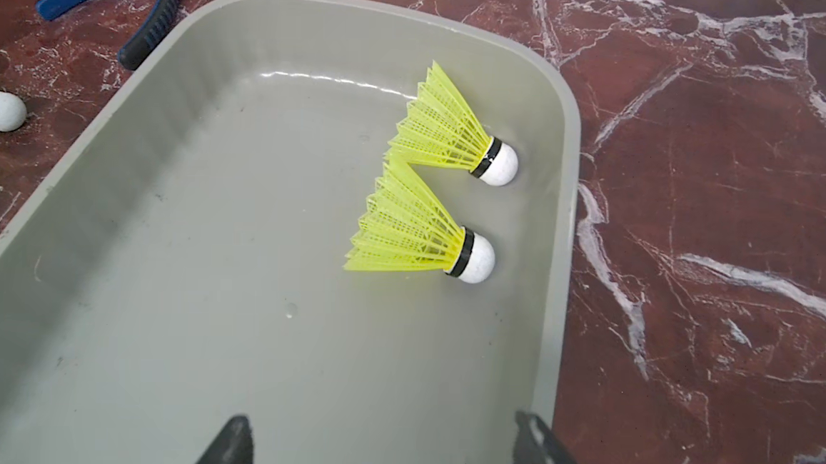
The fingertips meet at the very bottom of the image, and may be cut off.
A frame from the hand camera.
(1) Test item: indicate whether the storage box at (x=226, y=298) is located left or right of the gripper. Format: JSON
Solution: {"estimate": "left"}
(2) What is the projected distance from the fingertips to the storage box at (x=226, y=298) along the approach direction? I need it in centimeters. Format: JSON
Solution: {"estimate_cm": 15.2}
